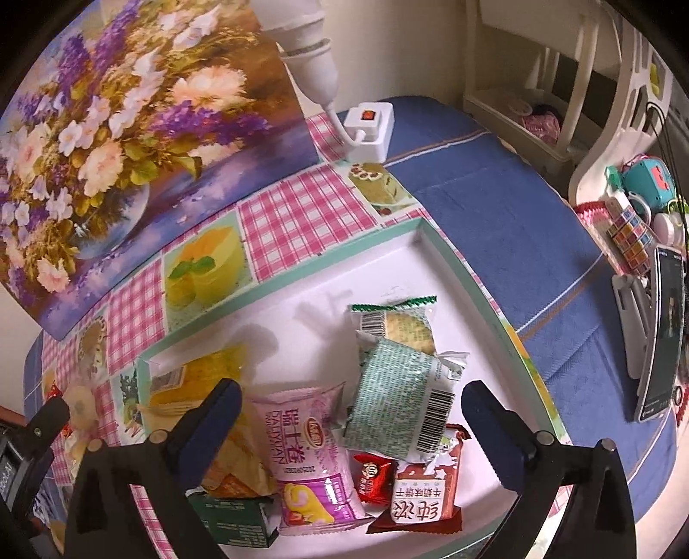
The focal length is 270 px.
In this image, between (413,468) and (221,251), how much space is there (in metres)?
0.268

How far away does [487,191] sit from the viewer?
0.240 meters

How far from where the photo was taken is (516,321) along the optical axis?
18.4cm

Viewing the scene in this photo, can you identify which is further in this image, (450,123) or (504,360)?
(450,123)

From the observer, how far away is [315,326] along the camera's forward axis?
0.681 feet

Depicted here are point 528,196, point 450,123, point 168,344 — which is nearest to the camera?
point 168,344

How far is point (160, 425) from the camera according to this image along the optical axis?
0.141 m

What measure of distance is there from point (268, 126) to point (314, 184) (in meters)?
0.090

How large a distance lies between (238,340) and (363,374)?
0.412ft

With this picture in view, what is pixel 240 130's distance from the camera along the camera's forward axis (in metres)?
0.228

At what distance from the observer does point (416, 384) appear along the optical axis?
13.1cm

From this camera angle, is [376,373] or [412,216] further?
[412,216]

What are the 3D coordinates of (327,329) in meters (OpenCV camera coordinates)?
(-0.017, 0.020, 0.205)

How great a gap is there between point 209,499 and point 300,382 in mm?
125

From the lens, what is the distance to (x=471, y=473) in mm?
145

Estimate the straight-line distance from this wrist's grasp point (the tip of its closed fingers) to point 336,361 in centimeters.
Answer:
6.5

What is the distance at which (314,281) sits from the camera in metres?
0.216

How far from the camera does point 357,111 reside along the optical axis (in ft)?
0.812

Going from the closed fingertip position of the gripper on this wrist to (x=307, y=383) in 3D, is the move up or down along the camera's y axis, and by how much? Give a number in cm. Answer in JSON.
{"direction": "down", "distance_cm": 2.4}

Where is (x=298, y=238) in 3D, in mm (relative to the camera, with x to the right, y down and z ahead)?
(-49, -63, 248)

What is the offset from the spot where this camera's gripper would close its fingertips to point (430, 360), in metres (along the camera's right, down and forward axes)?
(0.042, -0.006, 0.005)

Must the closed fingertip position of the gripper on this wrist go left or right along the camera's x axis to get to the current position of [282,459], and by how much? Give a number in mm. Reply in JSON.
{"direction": "left", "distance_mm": 41}

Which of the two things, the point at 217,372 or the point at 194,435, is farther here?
the point at 217,372

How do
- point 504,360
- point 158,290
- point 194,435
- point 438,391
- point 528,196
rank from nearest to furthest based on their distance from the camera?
point 194,435, point 438,391, point 504,360, point 528,196, point 158,290

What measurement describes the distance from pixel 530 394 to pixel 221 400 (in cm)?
18.2

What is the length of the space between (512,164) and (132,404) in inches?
21.09

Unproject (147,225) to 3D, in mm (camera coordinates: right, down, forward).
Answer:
(-256, -99, 252)
